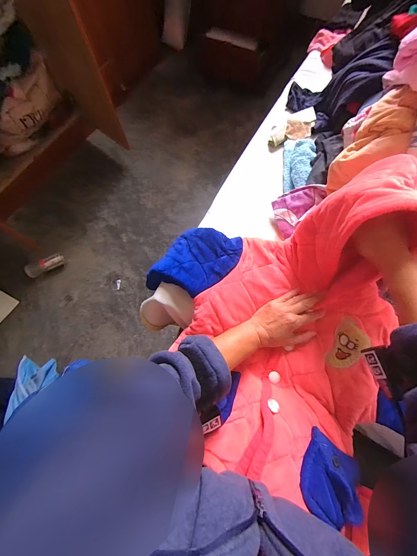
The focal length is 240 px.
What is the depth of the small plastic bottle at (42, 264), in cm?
104.4
